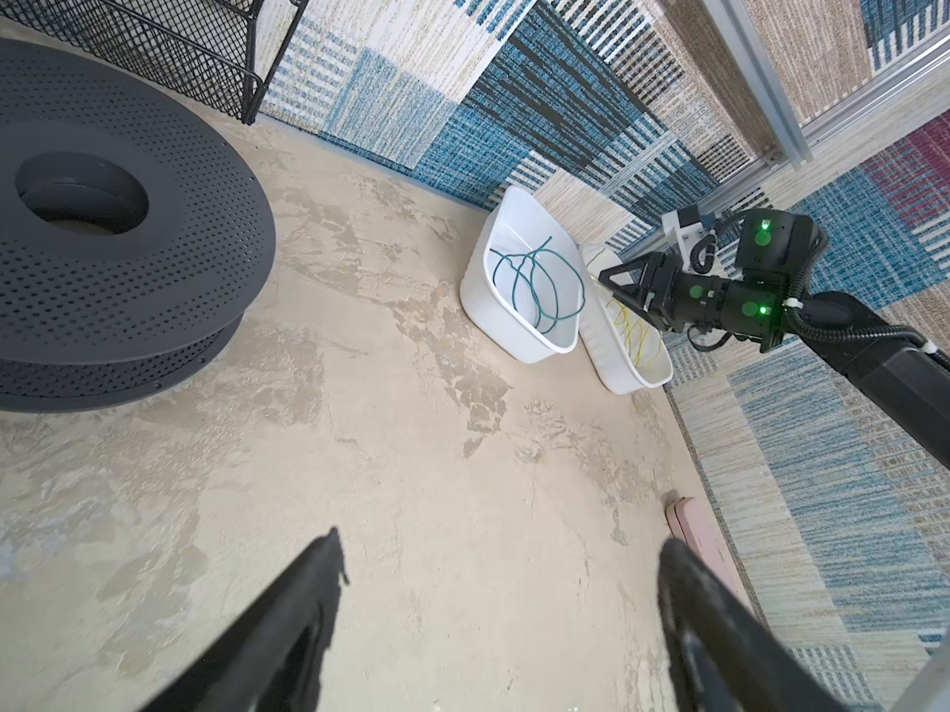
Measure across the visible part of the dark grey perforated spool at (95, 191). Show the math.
Real size ≈ 20.9 cm
Edge pixels: (95, 62), (95, 407)
Size in the image = 407 - 62 = 345 px
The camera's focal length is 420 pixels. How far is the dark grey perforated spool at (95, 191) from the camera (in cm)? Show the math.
Distance = focal length * real size / size in the image = 420 * 20.9 / 345 = 25.4 cm
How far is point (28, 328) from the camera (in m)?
0.203
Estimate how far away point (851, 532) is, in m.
0.663
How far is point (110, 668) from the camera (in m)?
0.215
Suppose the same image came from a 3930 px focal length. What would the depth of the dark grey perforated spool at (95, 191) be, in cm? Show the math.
Distance = focal length * real size / size in the image = 3930 * 20.9 / 345 = 238.1 cm
